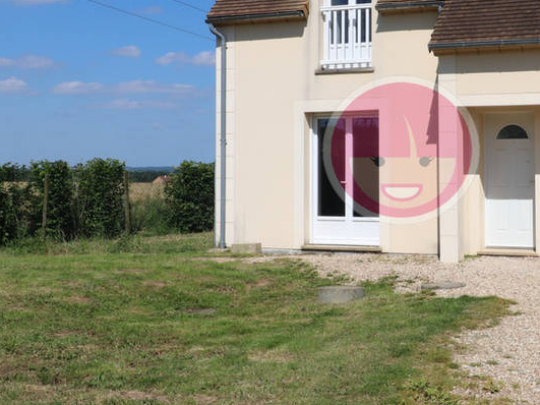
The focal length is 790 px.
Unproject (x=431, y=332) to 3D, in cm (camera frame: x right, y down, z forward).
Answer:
(169, 136, 824)

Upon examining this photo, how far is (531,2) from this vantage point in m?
12.7

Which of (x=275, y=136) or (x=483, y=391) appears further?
(x=275, y=136)

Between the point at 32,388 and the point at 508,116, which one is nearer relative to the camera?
the point at 32,388

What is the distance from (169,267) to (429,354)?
6.82 metres

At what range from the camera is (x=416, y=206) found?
1433 cm

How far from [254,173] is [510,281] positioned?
615cm

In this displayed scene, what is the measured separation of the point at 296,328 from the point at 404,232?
5.92m

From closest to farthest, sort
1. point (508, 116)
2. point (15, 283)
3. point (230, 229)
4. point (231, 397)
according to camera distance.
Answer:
1. point (231, 397)
2. point (15, 283)
3. point (508, 116)
4. point (230, 229)

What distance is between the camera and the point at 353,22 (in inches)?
586

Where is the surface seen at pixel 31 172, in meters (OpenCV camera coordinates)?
(-5.04, -0.68, 18.11)

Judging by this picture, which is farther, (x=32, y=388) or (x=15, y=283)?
(x=15, y=283)

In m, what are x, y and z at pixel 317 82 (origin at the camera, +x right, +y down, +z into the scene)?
(0.91, -2.28, 15.10)

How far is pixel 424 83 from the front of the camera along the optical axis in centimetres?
1403

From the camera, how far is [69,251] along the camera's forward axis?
1691cm

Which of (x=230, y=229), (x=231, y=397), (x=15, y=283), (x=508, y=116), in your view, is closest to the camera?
(x=231, y=397)

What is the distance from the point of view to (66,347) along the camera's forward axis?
820 cm

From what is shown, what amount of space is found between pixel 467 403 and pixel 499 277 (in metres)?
5.85

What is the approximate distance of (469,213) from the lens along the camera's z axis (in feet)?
45.1

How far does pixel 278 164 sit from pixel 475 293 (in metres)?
6.00

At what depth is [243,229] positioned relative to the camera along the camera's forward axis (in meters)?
16.0

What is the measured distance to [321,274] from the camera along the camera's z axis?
1292 cm

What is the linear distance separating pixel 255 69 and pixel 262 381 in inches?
389
